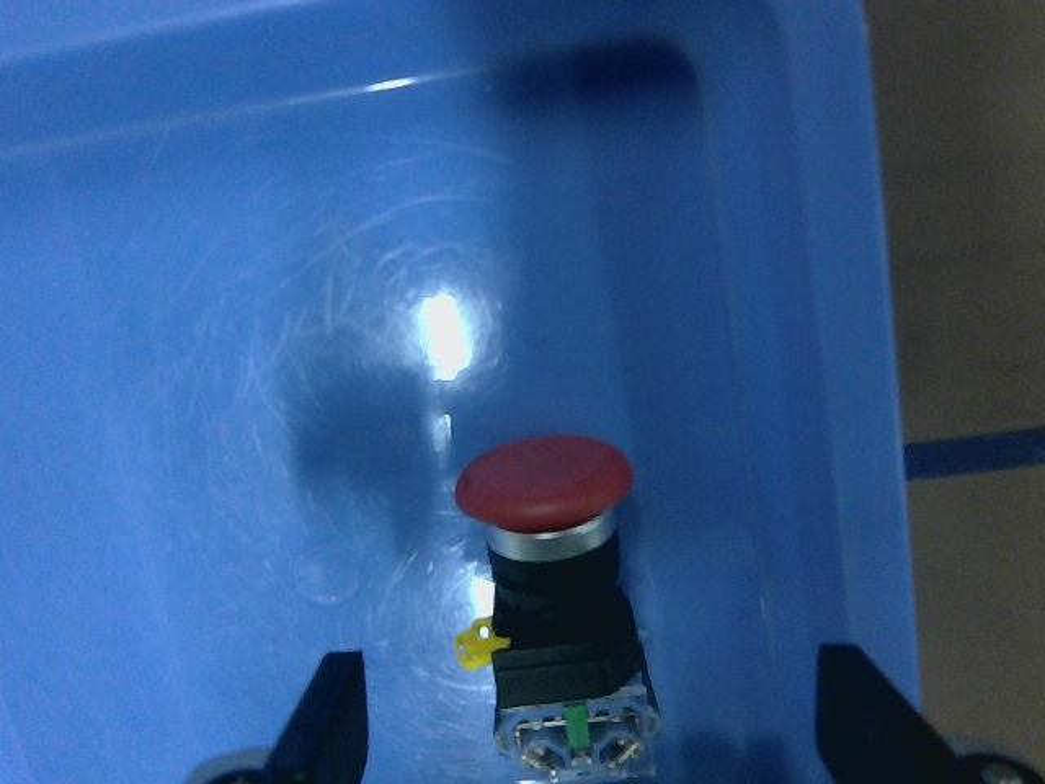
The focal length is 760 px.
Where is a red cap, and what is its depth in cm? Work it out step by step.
Location: (549, 482)
Edge pixels: (458, 485), (631, 485)
Size in the image = 631 − 458 = 173 px
Physical size ≈ 3.9 cm
Distance = focal length × physical size / size in the image = 760 × 3.9 / 173 = 17.1 cm
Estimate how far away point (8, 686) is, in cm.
19.6
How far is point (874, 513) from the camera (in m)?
0.175
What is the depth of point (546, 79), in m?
0.159
